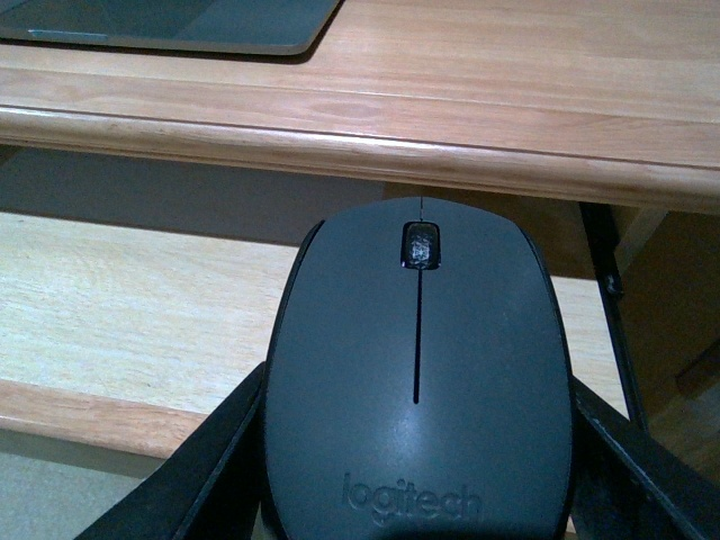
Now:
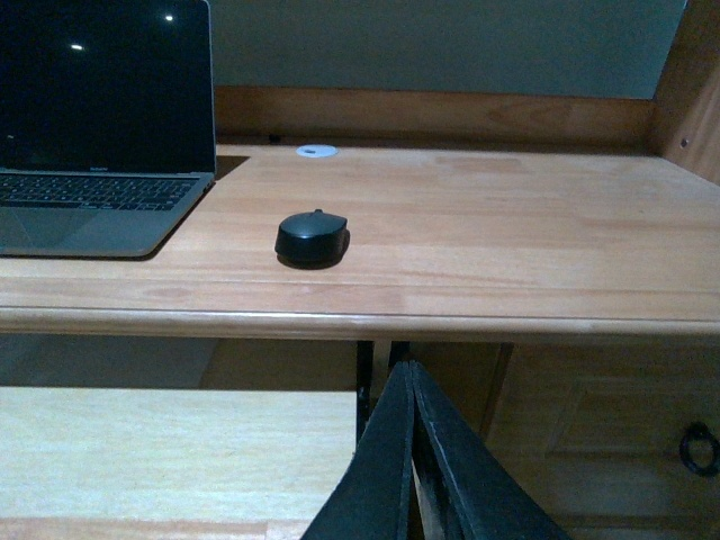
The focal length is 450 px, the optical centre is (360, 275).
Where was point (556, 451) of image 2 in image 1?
out of view
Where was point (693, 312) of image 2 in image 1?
out of view
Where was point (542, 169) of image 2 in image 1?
out of view
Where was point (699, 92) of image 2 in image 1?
out of view
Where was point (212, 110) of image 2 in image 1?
out of view
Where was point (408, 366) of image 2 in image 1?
on the gripper
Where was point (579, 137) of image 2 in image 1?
out of view
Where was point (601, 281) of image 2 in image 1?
out of view
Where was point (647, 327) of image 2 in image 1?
out of view
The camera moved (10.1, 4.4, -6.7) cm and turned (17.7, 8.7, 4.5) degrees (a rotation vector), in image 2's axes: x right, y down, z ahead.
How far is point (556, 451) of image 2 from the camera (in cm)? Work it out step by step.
Same point in image 1: out of view, so can't triangulate
Depth ≈ 42.1 cm
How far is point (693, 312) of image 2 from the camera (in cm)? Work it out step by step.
Same point in image 1: out of view, so can't triangulate
Depth ≈ 34.1 cm
